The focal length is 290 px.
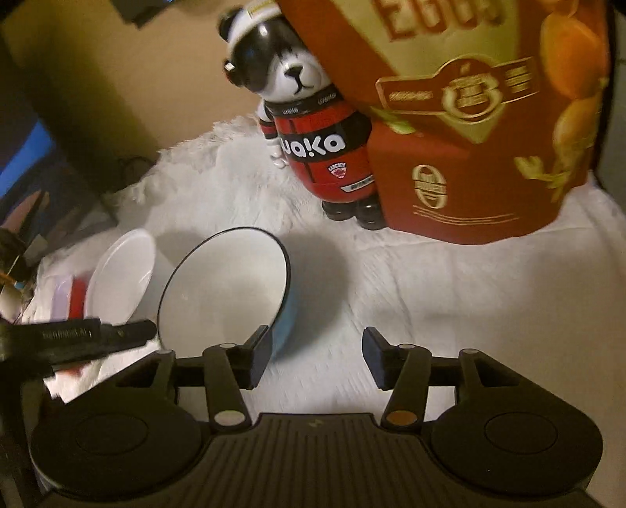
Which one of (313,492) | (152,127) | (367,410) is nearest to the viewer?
(313,492)

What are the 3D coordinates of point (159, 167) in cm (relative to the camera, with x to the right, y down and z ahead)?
(-23.8, -14.2, 38.3)

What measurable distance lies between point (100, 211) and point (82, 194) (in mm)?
42

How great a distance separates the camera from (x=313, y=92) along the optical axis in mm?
177

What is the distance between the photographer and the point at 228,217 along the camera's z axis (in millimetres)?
365

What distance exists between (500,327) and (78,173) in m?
0.528

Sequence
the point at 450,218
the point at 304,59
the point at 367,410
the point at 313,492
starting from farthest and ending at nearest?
the point at 450,218, the point at 367,410, the point at 304,59, the point at 313,492

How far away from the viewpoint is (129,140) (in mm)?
401

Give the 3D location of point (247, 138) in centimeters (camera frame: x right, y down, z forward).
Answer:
(-8.6, -15.3, 33.6)

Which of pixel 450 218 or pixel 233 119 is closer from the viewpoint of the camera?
pixel 450 218

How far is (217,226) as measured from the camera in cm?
37.1

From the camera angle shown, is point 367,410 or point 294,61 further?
point 367,410

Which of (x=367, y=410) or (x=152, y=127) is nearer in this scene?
(x=367, y=410)

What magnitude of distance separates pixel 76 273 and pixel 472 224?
0.620 m

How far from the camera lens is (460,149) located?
0.543 ft

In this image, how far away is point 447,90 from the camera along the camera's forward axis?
0.134 metres

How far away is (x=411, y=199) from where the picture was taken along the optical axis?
23.9cm

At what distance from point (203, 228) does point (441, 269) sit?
30.0 cm

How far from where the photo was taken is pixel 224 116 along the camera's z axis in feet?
1.099

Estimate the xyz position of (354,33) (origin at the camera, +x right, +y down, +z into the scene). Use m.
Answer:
(0.021, -0.128, 0.126)

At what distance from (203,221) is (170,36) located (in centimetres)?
25.9

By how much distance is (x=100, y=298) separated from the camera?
319 mm

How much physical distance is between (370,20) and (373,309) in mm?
221
